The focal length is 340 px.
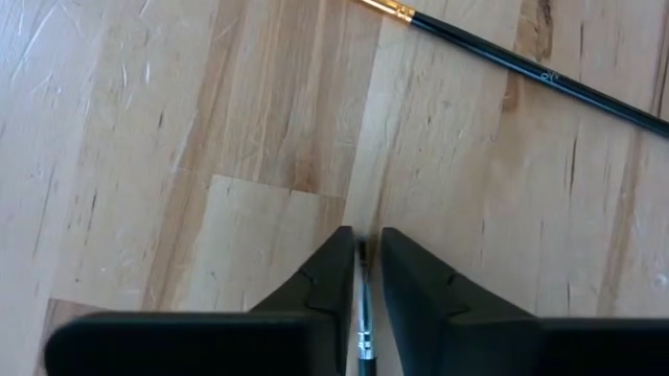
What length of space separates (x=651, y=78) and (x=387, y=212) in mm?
84

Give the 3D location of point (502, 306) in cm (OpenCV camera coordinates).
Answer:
(3.0, 2.1, 6.0)

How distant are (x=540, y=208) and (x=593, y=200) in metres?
0.014

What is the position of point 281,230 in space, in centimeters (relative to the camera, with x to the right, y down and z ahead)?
(-1.4, 1.0, 8.9)

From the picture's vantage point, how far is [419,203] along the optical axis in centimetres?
8.9

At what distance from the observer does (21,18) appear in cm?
9.0

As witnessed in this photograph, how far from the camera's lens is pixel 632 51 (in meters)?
0.094

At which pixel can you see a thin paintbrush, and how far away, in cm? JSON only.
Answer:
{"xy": [362, 312], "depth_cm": 9.0}

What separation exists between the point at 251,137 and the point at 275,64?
21 mm

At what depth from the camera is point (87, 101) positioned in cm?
9.1

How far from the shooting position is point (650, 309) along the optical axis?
9.4cm

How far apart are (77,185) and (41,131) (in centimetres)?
1.8

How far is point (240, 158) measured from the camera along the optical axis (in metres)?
0.092

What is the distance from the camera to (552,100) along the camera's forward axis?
0.291ft

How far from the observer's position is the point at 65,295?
0.091m
